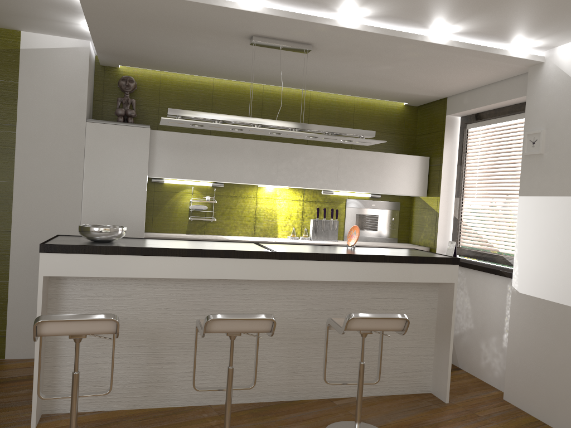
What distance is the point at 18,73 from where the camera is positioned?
4103 mm

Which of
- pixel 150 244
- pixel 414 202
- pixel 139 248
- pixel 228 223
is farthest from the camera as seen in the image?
pixel 414 202

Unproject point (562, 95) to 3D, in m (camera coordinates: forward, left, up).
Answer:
(3.59, -2.01, 0.86)

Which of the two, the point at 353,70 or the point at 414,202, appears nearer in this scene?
the point at 353,70

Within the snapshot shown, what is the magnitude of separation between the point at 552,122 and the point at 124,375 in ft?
11.7

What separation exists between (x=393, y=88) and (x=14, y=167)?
352cm

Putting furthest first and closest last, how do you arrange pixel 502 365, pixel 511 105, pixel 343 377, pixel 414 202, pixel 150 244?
pixel 414 202 > pixel 511 105 > pixel 502 365 > pixel 343 377 > pixel 150 244

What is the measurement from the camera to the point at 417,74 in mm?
4348

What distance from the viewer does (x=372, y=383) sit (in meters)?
3.35

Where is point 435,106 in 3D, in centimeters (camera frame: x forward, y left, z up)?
(535, -162, 117)

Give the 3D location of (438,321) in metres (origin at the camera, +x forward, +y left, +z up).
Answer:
(3.98, -1.23, -0.87)

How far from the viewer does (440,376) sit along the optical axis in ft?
12.8

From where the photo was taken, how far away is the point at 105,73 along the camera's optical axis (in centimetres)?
473

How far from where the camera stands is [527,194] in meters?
3.86

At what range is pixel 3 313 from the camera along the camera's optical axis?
13.6ft

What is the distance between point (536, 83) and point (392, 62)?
43.8 inches

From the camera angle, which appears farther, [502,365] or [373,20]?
[502,365]

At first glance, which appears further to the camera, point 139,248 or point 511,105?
point 511,105

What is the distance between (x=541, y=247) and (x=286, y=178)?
2.35 m

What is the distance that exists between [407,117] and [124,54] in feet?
10.2

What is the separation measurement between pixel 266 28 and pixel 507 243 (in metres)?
2.85

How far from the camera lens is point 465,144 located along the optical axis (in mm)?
5114

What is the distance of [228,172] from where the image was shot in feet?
15.6
